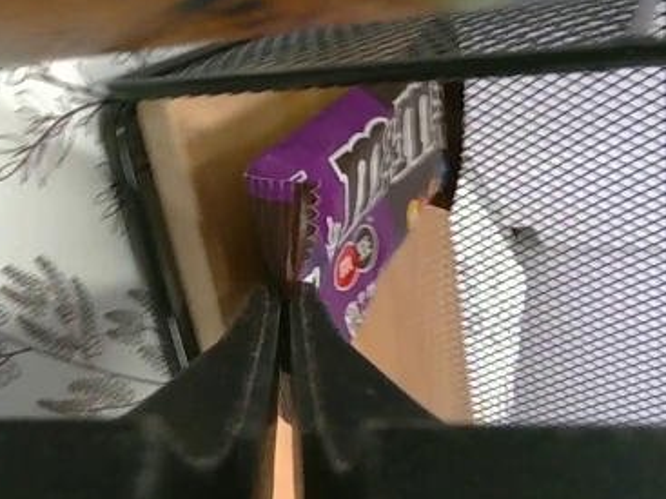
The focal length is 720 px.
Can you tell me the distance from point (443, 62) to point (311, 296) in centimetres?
5.0

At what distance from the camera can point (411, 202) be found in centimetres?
19.6

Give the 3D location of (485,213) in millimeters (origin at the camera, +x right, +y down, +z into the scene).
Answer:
(86, -21, 410)

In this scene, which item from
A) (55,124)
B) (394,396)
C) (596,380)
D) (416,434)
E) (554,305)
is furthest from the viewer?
(554,305)

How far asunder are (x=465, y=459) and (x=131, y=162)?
121 mm

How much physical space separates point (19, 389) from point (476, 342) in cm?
30.0

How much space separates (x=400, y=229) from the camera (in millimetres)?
190

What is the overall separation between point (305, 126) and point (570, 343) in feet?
1.243

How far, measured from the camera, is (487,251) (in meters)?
0.410

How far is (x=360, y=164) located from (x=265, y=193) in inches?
1.10

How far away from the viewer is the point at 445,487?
0.033 m

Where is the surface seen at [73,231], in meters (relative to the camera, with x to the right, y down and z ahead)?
(-0.050, -0.003, 0.134)

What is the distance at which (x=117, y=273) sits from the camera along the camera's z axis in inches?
5.71

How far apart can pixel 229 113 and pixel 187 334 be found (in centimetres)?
5.0

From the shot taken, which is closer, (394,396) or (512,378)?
(394,396)

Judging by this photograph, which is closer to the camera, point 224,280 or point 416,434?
point 416,434

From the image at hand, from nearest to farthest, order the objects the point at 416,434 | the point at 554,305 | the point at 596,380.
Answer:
the point at 416,434, the point at 596,380, the point at 554,305

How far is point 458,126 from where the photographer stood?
0.726 ft

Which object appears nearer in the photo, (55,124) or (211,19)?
(211,19)

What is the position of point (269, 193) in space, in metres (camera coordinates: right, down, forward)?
(-0.013, -0.011, 0.140)

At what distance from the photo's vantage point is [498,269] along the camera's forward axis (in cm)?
42.9

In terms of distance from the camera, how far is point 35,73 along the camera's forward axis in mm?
123

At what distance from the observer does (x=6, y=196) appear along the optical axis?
0.391 ft
